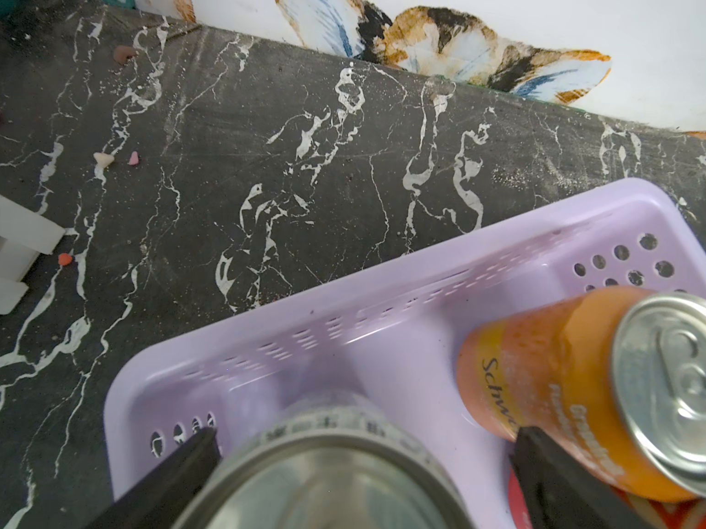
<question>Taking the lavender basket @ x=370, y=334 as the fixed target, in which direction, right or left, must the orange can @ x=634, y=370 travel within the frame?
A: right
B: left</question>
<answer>B</answer>
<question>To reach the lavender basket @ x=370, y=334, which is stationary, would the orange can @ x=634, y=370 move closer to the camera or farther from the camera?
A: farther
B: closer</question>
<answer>A</answer>
